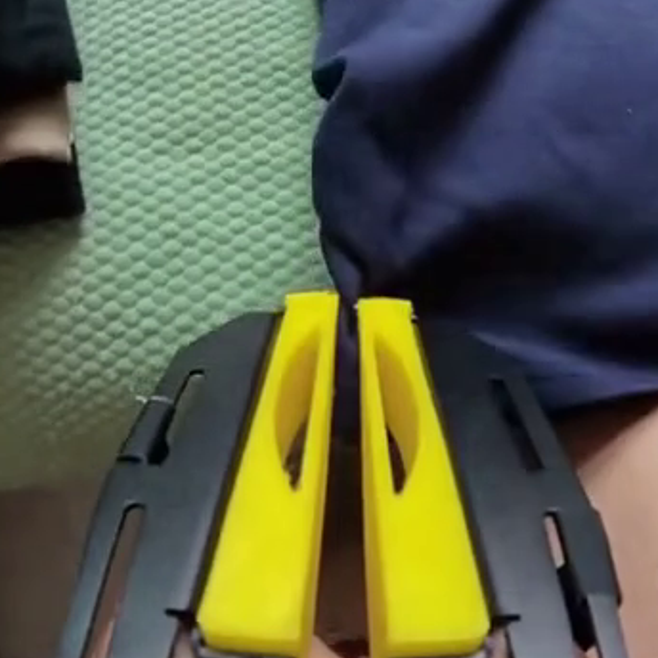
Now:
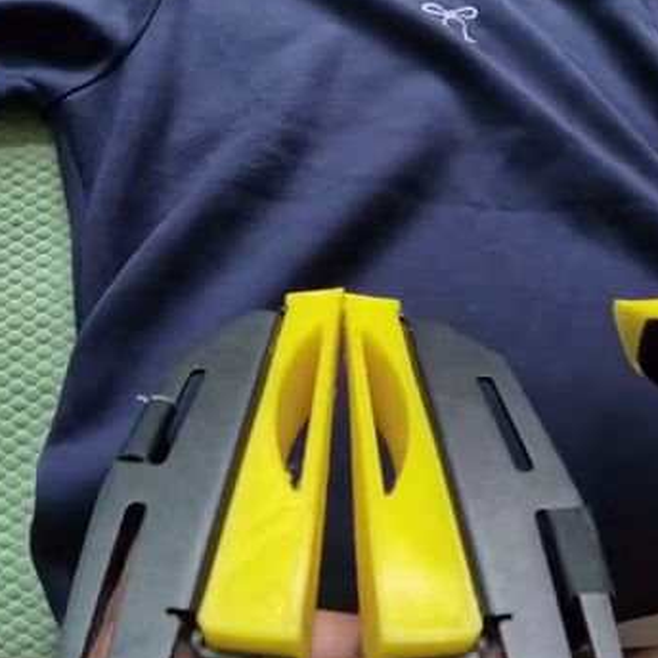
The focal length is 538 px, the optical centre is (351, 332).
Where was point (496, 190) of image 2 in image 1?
out of view
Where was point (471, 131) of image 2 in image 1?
out of view
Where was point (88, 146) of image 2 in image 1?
out of view
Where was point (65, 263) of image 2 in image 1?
out of view
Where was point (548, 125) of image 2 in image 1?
out of view
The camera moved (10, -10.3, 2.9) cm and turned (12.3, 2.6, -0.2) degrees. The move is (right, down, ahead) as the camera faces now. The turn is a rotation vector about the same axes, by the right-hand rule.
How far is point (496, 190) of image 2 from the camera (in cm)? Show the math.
Same point in image 1: out of view, so can't triangulate
Depth ≈ 31.1 cm
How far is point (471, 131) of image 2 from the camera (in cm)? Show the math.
Same point in image 1: out of view, so can't triangulate
Depth ≈ 32.5 cm
